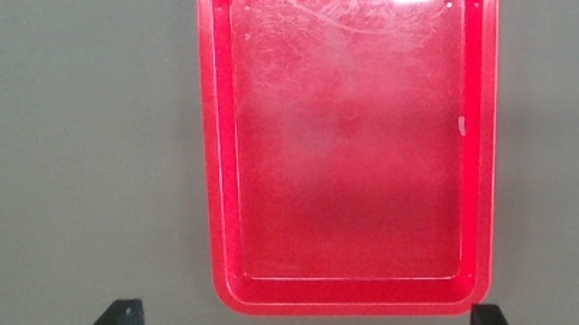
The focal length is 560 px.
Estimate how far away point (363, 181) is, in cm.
54.3
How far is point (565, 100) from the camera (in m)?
0.525
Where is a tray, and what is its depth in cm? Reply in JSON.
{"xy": [350, 69], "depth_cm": 52.5}
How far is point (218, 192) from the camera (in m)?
0.521
